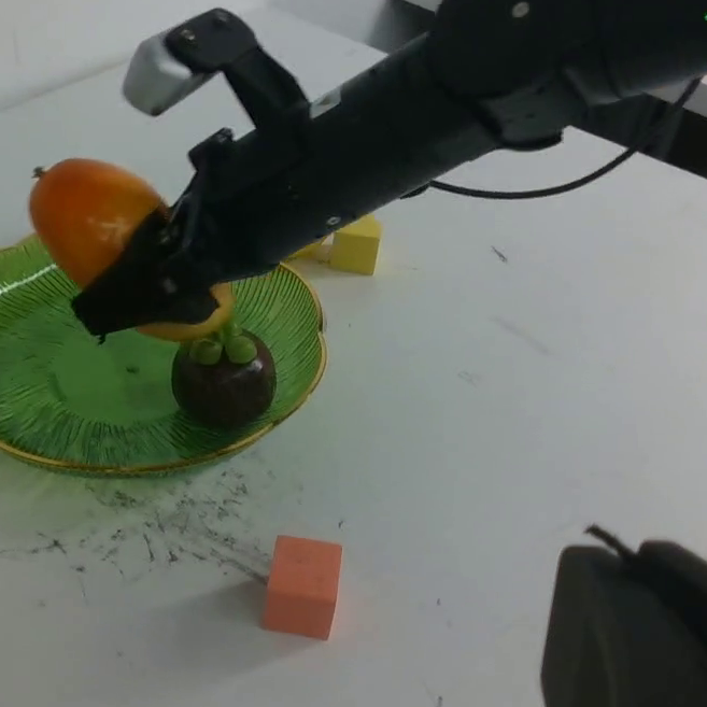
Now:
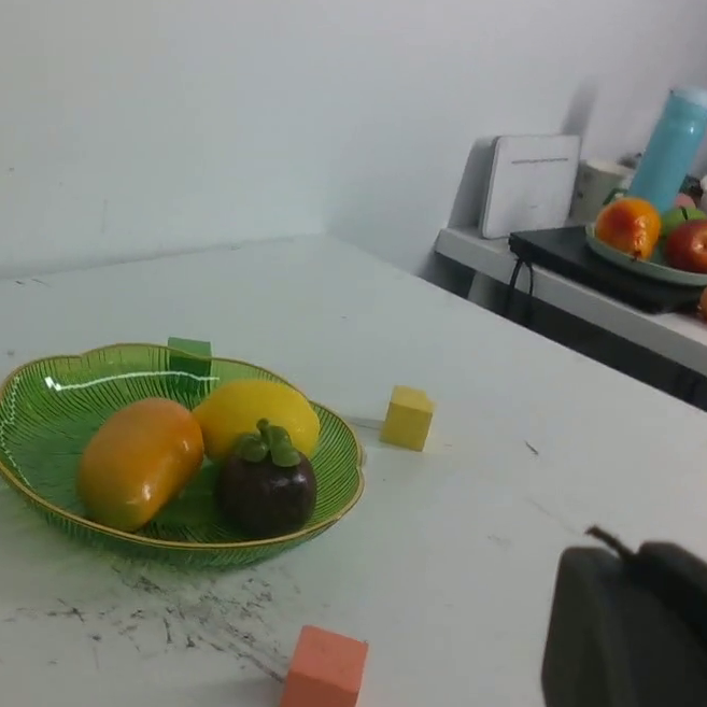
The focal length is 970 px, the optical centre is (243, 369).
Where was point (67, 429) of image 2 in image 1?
[18, 330]
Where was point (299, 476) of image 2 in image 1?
[257, 362]
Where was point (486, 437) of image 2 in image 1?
[452, 248]
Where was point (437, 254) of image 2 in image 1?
[394, 0]
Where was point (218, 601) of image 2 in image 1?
[195, 503]
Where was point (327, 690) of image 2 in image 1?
[307, 602]
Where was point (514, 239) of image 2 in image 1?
out of view
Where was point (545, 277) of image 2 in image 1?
hidden
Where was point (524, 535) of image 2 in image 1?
[494, 364]
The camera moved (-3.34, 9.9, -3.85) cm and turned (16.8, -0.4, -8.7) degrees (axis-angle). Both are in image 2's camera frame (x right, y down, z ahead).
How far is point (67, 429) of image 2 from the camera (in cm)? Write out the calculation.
In image 1: (18, 330)
Lens distortion: small
With the camera's turn undone = (18, 330) rotated by (-16.8, 0.4, 8.7) degrees = (6, 584)
Shift in y = 584 - 429 = 155 px
Pixels from centre = 584 - 369 = 215 px
Depth = (focal length × move down - pixels from centre × move ahead) / shift = (970 × 9.9 - 215 × (-3.85)) / 155 = (9603 - (-827.75)) / 155 = 10430.75 / 155 = 67.3 cm
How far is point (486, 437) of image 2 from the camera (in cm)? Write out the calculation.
In image 1: (452, 248)
Lens distortion: small
With the camera's turn undone = (452, 248) rotated by (-16.8, 0.4, 8.7) degrees = (456, 568)
Shift in y = 568 - 437 = 131 px
Pixels from centre = 568 - 369 = 199 px
Depth = (focal length × move down - pixels from centre × move ahead) / shift = (970 × 9.9 - 199 × (-3.85)) / 131 = (9603 - (-766.15)) / 131 = 10369.15 / 131 = 79.2 cm
